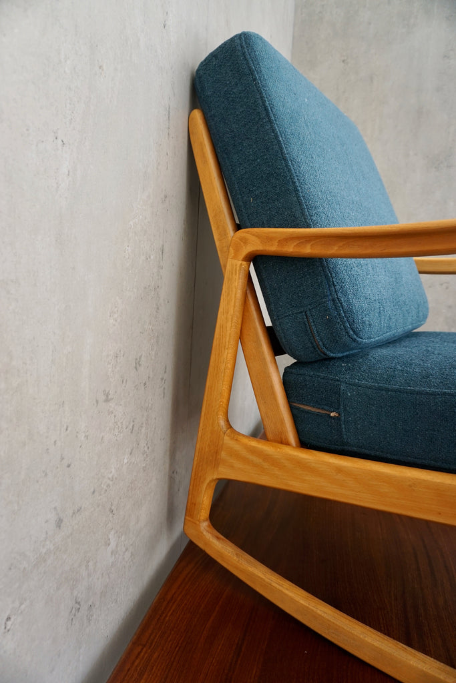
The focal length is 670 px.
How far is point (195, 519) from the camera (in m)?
0.958
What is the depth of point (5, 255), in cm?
60.7
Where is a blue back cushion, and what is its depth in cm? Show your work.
Location: (304, 191)
Edge pixels: (233, 38), (370, 344)
Size in pixels = sqrt((370 - 233)**2 + (344 - 38)**2) = 335 px
True size ~ 47.0 cm
Distance from the camera = focal length * true size / size in pixels = 670 * 47.0 / 335 = 94.0 cm
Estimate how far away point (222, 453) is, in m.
0.937
